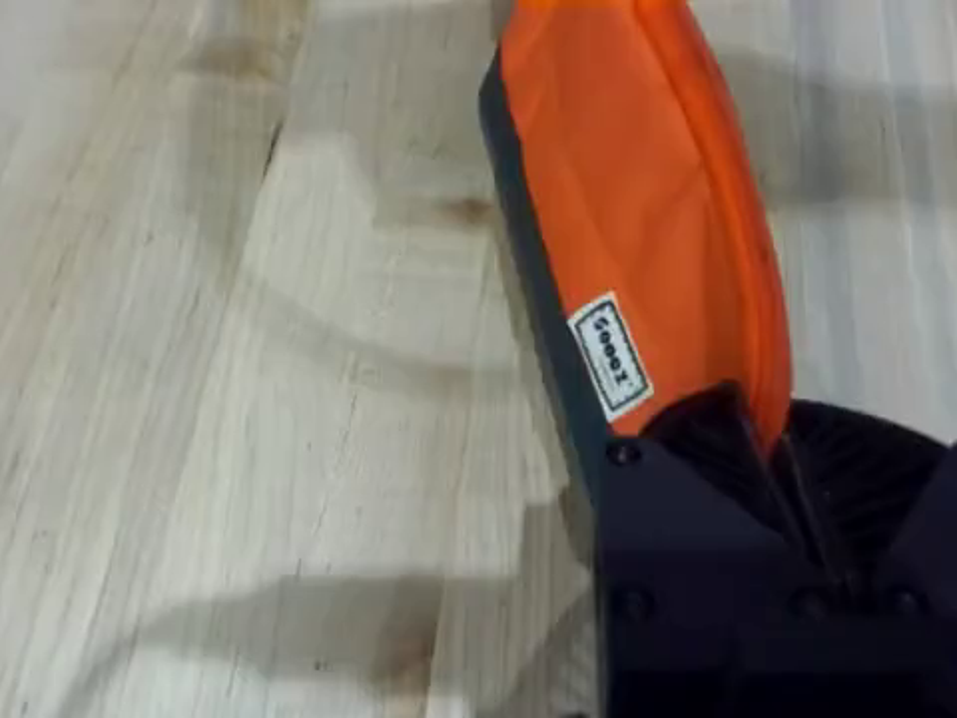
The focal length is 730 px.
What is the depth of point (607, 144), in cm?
21.3
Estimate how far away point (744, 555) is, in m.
0.14
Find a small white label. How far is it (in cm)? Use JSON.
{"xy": [601, 332], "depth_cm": 21.3}
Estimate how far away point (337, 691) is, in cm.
23.1
